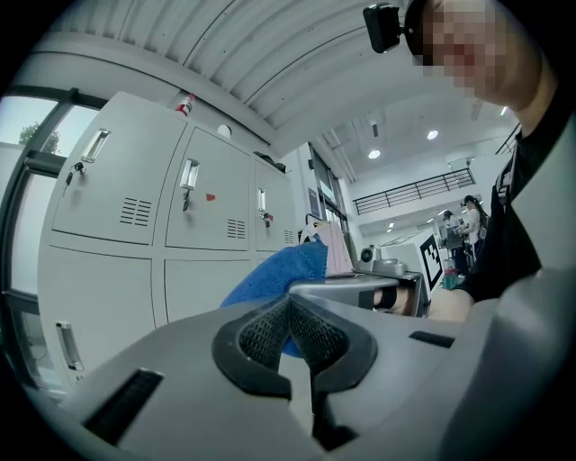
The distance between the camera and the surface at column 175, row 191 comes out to 11.8 inches.
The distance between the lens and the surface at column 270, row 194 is 24.7 inches.
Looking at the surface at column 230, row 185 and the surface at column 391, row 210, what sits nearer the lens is the surface at column 230, row 185.
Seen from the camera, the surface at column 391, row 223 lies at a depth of 202.2 inches.
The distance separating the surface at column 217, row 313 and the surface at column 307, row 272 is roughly 3.2 inches.
